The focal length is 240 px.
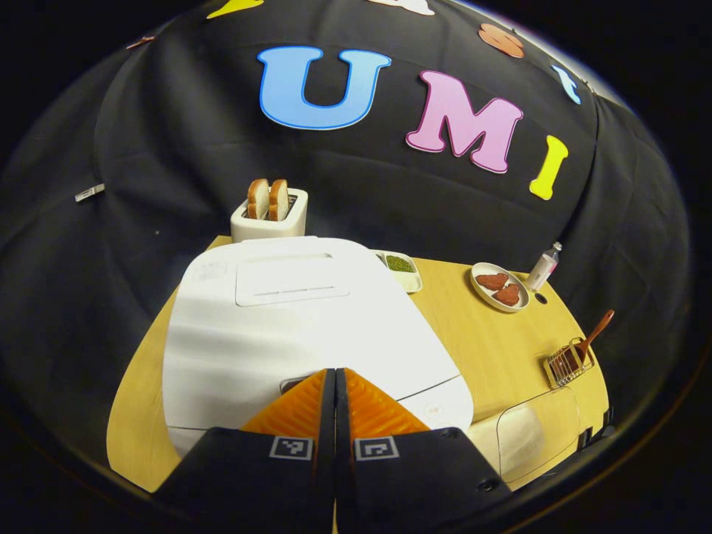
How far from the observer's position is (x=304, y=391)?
0.374 feet

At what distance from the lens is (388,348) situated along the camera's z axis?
185 mm

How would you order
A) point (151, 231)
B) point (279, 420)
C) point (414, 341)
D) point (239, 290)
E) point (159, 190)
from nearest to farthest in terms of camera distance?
point (279, 420)
point (414, 341)
point (239, 290)
point (159, 190)
point (151, 231)

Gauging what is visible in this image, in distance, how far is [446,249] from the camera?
0.739 meters

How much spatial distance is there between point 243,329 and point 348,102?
57.7 cm

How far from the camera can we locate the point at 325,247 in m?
0.304

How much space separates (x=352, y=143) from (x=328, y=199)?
0.183 m

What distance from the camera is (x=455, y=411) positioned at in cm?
13.5

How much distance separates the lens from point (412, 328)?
0.207 meters

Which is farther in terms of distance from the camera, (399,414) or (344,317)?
(344,317)

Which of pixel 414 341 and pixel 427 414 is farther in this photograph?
pixel 414 341

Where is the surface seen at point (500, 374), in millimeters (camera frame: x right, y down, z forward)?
(303, 243, 371)

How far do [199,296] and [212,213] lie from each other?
48.2cm

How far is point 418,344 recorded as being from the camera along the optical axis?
19.2 centimetres

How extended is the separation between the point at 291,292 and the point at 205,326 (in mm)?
93

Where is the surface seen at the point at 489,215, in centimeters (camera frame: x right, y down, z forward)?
(42.7, -18.5, 65.4)

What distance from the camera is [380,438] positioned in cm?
6.9

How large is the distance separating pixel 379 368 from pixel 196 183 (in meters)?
0.642

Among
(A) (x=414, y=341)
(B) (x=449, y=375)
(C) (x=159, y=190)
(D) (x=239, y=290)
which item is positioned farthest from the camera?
(C) (x=159, y=190)

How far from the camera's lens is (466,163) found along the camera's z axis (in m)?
0.565

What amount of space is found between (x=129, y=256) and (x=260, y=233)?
599 mm

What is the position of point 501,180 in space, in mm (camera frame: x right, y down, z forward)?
(452, -296, 579)

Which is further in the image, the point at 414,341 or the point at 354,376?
the point at 414,341
